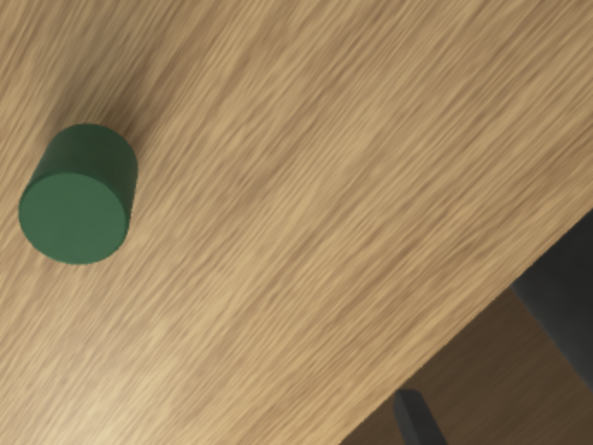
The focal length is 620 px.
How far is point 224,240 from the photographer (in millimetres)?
270

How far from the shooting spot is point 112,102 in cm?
23.3

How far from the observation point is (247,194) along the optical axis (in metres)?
0.261

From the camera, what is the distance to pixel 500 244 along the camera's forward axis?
0.292m

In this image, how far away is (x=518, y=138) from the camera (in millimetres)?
268

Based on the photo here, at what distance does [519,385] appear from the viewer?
2.225ft

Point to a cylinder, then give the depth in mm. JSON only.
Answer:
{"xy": [80, 195], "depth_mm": 201}
